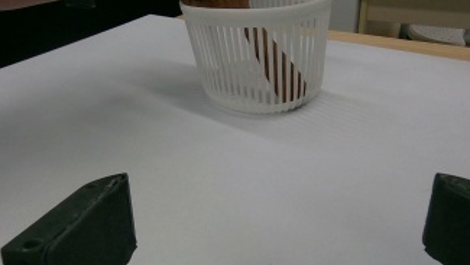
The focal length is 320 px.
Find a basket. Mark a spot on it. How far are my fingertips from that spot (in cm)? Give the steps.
Where the fingertips would meet: pixel (274, 183), depth ≈ 11.2 cm
Basket: pixel (259, 45), depth ≈ 25.3 cm
Forward = object depth − fingertip depth = 25.3 − 11.2 = 14.1 cm
Right of the fingertips ≈ -0.1 cm
Down from the fingertips ≈ -10.2 cm
Distance = √(forward² + right² + down²) = √(14.1² + (-0.1)² + (-10.2)²) = 17.4 cm
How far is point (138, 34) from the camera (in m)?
0.56
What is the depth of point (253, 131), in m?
0.28
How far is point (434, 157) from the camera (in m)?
0.23
